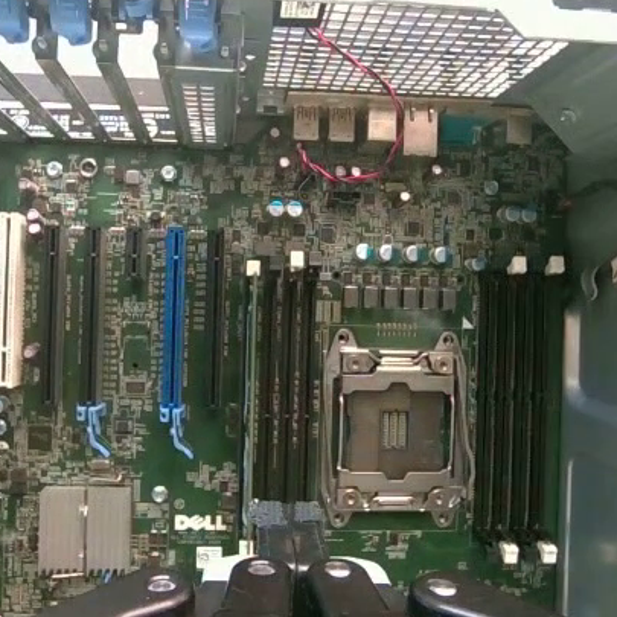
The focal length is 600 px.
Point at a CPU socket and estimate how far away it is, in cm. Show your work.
Pixel: (395, 454)
Opposite edges: (396, 349), (396, 511)
Size in pixels = 511 - 349 = 162 px
True size ≈ 8.5 cm
Depth = focal length * true size / size in pixels = 600 * 8.5 / 162 = 31.5 cm
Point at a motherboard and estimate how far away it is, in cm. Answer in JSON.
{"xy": [207, 335], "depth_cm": 30.7}
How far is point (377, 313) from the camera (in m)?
0.319
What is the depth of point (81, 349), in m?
0.309
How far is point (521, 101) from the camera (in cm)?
28.7
